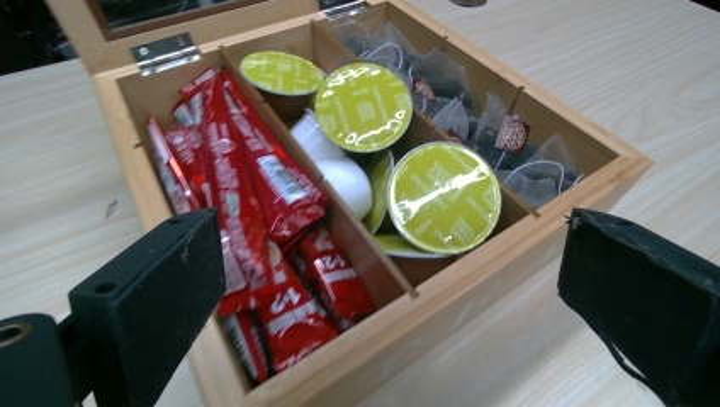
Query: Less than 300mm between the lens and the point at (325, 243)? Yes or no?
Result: yes
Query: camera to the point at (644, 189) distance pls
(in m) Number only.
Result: 0.276
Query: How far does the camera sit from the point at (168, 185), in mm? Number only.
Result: 177
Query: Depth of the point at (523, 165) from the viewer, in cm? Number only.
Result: 21.6
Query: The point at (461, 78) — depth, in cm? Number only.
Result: 24.6
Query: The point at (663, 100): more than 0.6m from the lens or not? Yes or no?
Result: no
